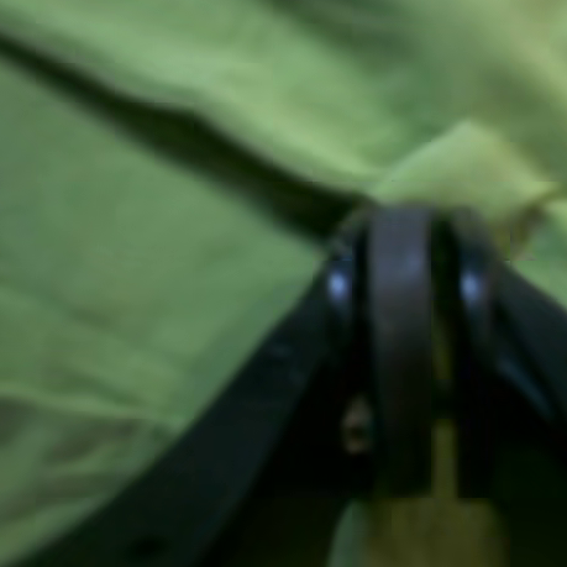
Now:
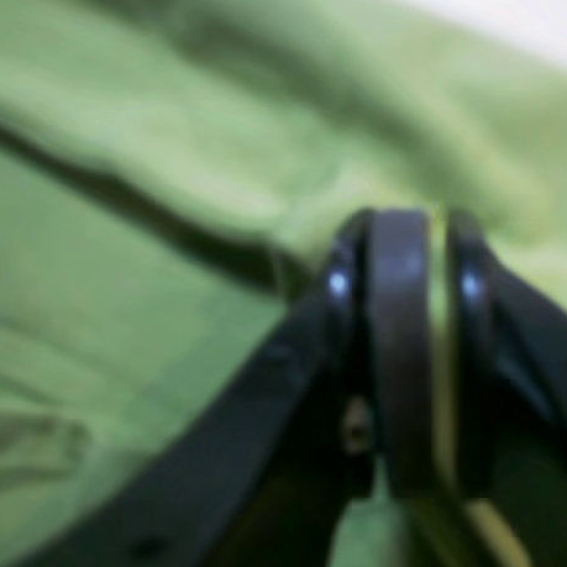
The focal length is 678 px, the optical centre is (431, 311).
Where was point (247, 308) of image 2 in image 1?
hidden
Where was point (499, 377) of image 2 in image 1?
on the gripper
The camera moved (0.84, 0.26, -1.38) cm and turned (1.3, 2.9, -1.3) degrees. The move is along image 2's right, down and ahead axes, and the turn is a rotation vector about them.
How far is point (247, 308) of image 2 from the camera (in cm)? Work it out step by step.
Match in image 1: hidden, so can't triangulate
Estimated depth ≈ 14.4 cm
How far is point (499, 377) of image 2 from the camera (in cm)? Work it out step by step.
Match in image 1: it moves with the camera, so can't triangulate
Estimated depth ≈ 8.9 cm
